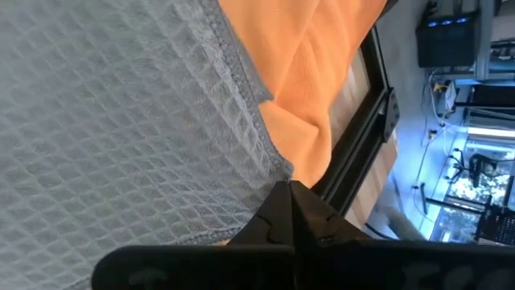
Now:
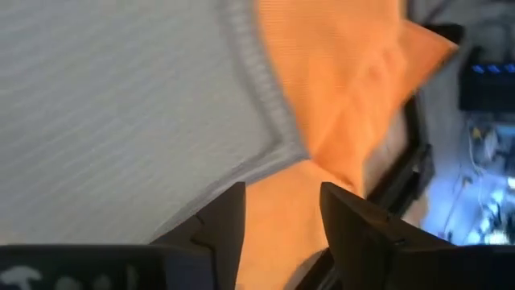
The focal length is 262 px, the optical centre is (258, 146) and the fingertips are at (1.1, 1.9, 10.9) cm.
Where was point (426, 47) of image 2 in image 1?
out of view
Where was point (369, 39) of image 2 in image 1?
out of view
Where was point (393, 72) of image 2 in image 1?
[347, 15]
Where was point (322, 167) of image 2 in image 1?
[286, 109]
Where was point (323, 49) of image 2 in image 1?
out of view
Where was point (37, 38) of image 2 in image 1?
out of view
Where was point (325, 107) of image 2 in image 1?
[281, 45]
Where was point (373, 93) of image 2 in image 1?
[329, 36]
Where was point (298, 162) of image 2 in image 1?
[262, 102]
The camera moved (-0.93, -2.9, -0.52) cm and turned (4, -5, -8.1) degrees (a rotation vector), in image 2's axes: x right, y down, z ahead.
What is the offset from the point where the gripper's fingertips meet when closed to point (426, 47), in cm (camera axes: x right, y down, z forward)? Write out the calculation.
Match in image 1: out of view, so can't triangulate
Estimated depth ≈ 26.2 cm
Right of the camera ≈ 17.1 cm
Down from the camera ≈ -10.1 cm
From the fingertips = (right, down, depth) - fingertips = (17.1, -10.1, 26.2) - (1.1, 1.9, 10.9) = (16.0, -12.0, 15.3) cm
Between the fingers? no
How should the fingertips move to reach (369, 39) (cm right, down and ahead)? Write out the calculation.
Match in image 1: out of view, so can't triangulate
Estimated depth ≈ 21.8 cm
Right of the camera = (x - centre x) × depth / focal length = (369 - 258) × 21.8 / 262 = 9.2 cm
Down from the camera = (y - centre y) × depth / focal length = (39 - 146) × 21.8 / 262 = -8.9 cm
From the fingertips = (right, down, depth) - fingertips = (9.2, -8.9, 21.8) - (1.1, 1.9, 10.9) = (8.1, -10.8, 10.9) cm
Between the fingers? no
